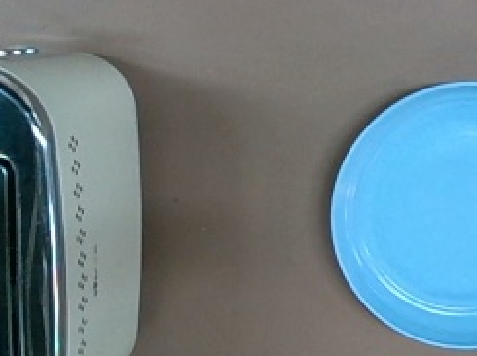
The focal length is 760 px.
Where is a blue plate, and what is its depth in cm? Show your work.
Position in the image: (470, 195)
Edge pixels: (469, 82), (469, 347)
Size in the image = 347 − 82 = 265 px
Real size ≈ 19.7 cm
Distance from the camera = focal length × real size / size in the image = 760 × 19.7 / 265 = 56.5 cm
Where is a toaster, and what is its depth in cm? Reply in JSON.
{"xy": [2, 146], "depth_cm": 38.0}
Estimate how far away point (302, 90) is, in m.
0.558
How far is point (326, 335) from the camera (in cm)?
58.1
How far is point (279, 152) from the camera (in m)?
0.564
